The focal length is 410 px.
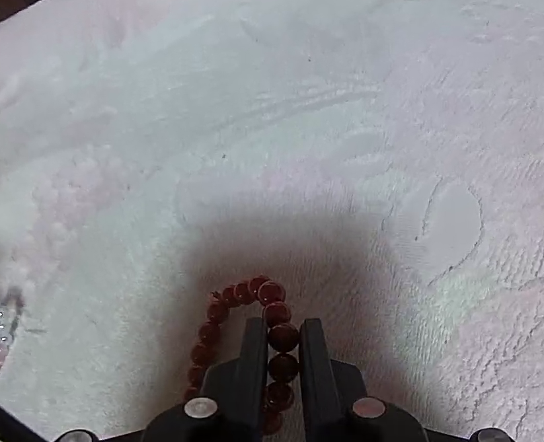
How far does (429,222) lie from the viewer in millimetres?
173

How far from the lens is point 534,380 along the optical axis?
119 millimetres

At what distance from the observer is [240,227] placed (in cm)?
19.7

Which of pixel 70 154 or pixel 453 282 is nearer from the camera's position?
pixel 453 282

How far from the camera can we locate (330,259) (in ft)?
0.57

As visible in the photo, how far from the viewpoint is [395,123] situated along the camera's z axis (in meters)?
0.22

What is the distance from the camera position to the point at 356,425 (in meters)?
0.07

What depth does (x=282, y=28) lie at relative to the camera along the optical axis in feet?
1.11

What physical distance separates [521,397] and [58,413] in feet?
0.65

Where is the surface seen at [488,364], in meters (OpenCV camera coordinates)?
(0.081, 0.053, 0.129)

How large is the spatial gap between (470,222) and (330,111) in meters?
0.11

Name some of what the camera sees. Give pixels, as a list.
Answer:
- dark red bead bracelet [271, 339]

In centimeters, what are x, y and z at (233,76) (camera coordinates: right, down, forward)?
(-3.0, -11.1, 29.8)

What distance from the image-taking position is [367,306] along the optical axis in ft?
0.51

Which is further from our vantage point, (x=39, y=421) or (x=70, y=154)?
(x=70, y=154)

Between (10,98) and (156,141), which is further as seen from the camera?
(10,98)

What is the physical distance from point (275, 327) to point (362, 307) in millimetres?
44

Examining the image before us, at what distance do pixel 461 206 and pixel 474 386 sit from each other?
84mm
